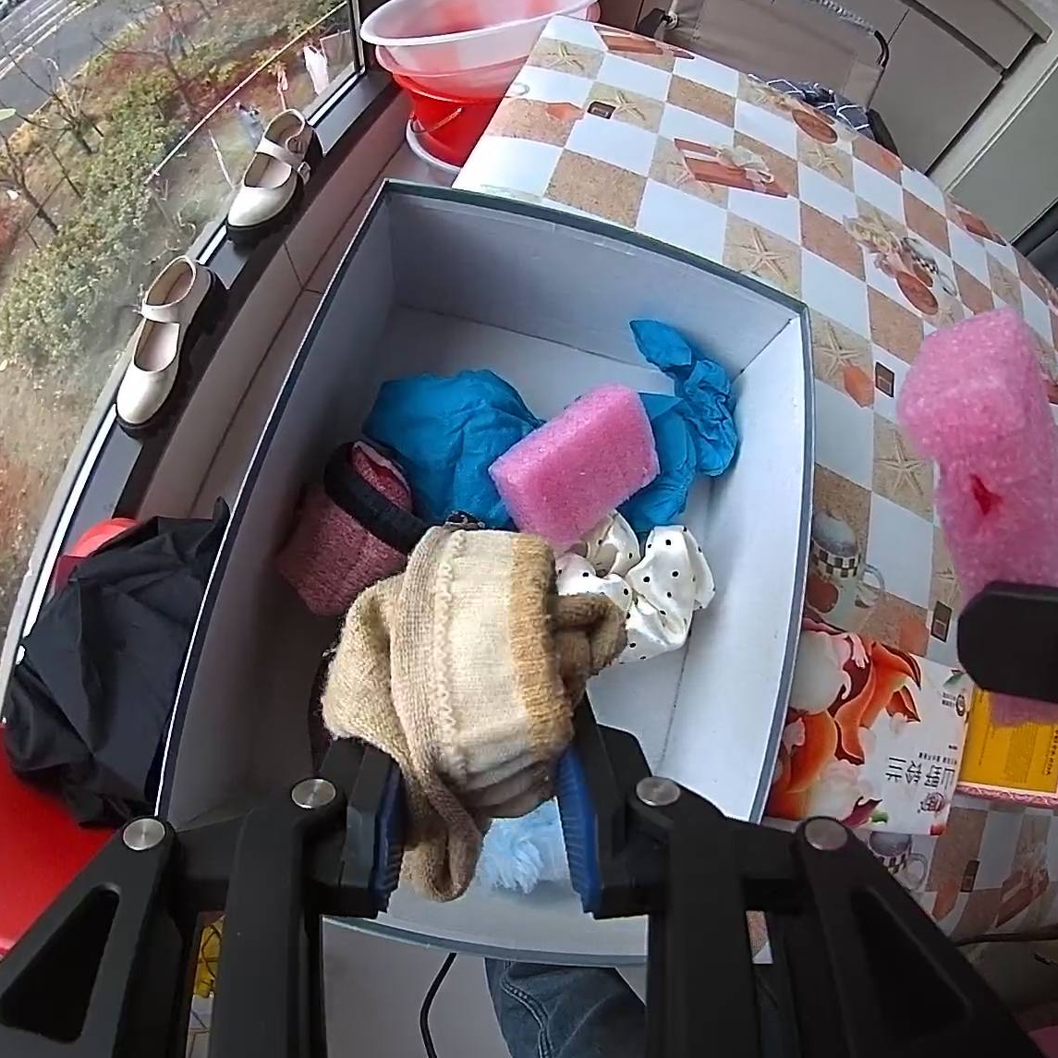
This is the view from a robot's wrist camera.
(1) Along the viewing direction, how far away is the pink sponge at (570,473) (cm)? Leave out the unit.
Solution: 21.8
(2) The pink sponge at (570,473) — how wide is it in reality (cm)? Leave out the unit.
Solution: 4.5
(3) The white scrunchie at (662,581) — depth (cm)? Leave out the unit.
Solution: 22.0
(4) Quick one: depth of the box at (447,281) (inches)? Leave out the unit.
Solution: 10.7
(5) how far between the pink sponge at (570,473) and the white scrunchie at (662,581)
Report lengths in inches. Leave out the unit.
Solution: 2.3
